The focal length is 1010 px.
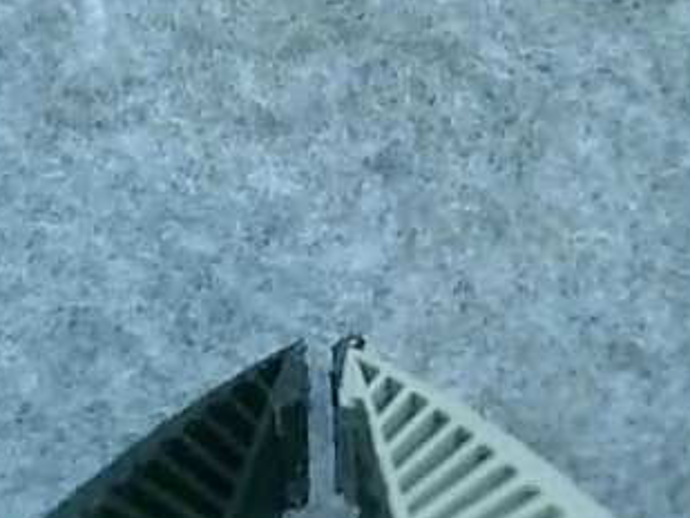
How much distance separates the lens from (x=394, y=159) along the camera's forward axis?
135 mm

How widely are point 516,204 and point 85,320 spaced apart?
0.197ft

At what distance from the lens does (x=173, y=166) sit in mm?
137

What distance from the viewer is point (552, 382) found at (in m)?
0.133

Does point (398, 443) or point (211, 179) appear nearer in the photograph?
point (398, 443)

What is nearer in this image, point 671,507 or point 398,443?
point 398,443

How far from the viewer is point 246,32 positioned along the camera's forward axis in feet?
0.450

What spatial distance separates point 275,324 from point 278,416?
2.2 cm

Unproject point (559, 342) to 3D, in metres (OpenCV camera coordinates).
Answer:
(0.028, 0.011, 0.133)

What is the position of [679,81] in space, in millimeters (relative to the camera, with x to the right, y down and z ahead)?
(45, -24, 134)

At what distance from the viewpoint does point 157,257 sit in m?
0.137

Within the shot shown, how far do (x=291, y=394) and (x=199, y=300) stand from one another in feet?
0.077

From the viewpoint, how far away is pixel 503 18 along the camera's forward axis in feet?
0.444

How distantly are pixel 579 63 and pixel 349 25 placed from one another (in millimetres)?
32

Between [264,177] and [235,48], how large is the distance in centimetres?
1.8

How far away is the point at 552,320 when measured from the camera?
0.438ft

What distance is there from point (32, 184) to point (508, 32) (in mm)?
68

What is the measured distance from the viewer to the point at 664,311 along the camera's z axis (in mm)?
133

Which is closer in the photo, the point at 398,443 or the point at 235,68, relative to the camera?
the point at 398,443

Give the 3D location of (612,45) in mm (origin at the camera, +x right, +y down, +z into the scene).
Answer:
(36, -29, 134)

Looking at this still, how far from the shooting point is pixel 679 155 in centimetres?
13.3
